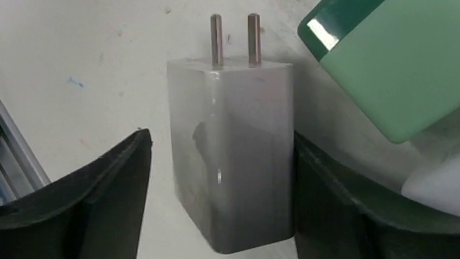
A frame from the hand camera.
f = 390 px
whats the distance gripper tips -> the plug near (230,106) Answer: Approximately 1.4 in.
